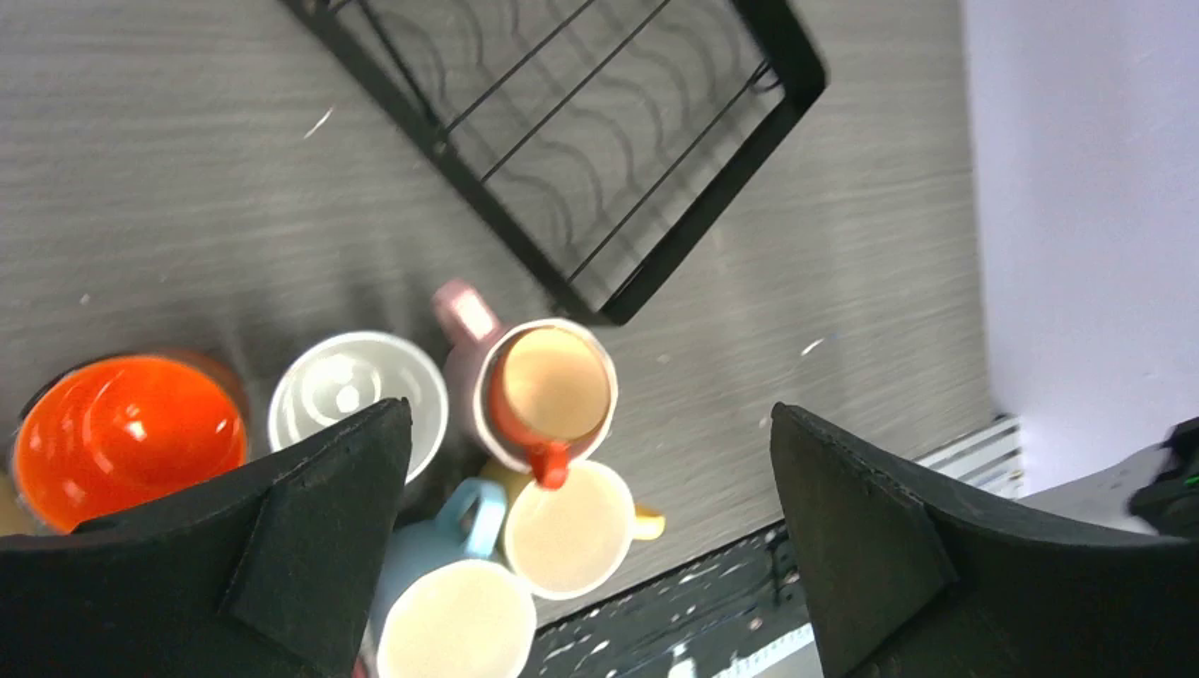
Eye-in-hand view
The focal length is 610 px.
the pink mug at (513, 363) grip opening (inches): 3.9
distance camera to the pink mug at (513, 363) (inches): 12.2
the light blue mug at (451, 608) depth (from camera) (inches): 12.3
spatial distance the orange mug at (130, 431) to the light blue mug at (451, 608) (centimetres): 20.1
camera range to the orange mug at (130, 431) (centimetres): 32.9
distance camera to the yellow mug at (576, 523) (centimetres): 35.7
